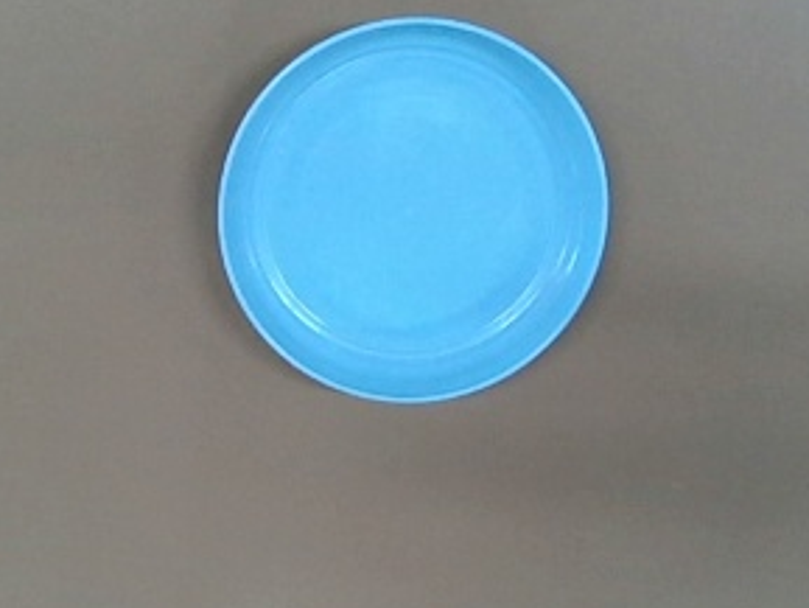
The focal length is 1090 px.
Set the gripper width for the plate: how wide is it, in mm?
200
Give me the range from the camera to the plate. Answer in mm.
570
